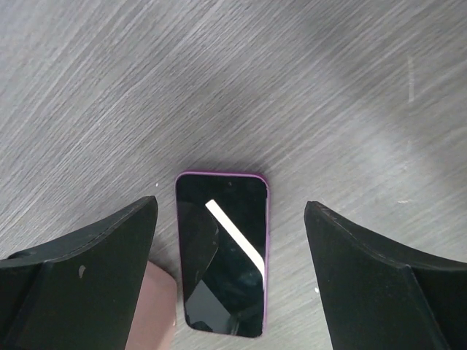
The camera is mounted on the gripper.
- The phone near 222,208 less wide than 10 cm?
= Yep
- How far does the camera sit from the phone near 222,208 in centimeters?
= 21.3
